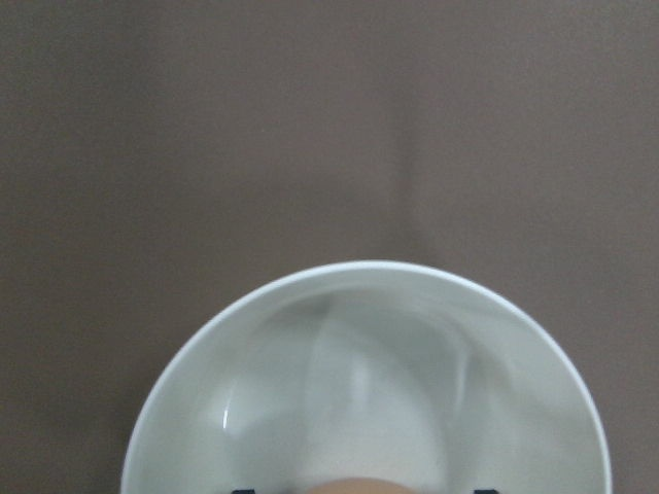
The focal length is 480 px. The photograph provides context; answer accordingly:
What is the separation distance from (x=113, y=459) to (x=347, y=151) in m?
0.131

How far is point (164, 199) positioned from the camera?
16.0cm

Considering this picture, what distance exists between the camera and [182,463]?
0.144 metres

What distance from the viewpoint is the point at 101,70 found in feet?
0.515

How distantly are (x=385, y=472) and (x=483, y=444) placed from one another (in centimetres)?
3.4

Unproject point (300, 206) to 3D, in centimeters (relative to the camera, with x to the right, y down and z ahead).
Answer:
(-1.0, -1.5, 16.2)

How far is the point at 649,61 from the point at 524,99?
47 millimetres

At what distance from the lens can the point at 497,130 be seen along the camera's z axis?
0.164m

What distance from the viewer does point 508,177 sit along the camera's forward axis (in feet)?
0.541

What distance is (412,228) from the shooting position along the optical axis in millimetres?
164

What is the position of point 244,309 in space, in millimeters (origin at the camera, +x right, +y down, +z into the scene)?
(-26, 18, 145)

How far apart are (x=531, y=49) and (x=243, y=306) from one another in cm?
12.9

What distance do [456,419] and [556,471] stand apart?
32 millimetres

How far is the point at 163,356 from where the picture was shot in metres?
0.162

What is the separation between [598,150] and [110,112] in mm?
166

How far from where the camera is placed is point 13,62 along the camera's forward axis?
0.156 m

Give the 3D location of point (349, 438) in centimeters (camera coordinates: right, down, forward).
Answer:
(0.7, 6.4, 16.2)

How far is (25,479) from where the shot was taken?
0.161 meters
